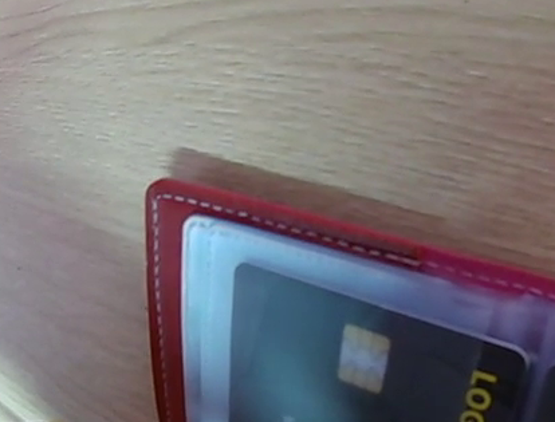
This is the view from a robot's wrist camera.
am i right that the point at (39, 123) is further from camera than the point at (150, 133)
True or false?
=> True
Would the point at (365, 328) be farther from the viewpoint than the point at (20, 54)? True or false?
=> False
From the camera, how far is the point at (187, 224) in cm? Just the number.
=> 11.2
What's the camera depth reading for the point at (309, 144) in cm? Just the number.
=> 10.1
Report the depth value at the point at (225, 145). Give it in cm. Just the number.
=> 11.2
